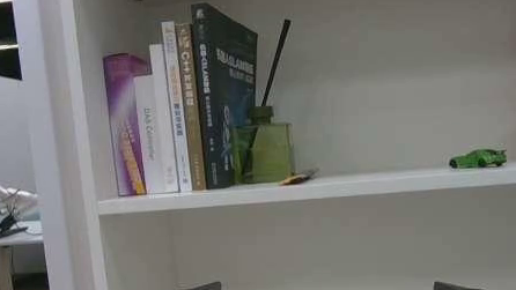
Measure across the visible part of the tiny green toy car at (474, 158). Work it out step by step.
Actual span ≈ 7.6 cm
Edges: (449, 160), (505, 156)
Apparent span = √((505 − 449)² + (160 − 156)²) = 56 px
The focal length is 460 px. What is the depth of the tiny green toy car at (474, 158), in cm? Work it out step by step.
Distance from the camera = focal length × actual span / apparent span = 460 × 7.6 / 56 = 62.4 cm
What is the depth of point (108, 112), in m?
0.656
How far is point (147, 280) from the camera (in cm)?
74.1
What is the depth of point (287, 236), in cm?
83.4
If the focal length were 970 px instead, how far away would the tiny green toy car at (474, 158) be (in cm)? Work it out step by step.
Distance from the camera = focal length × actual span / apparent span = 970 × 7.6 / 56 = 131.6 cm
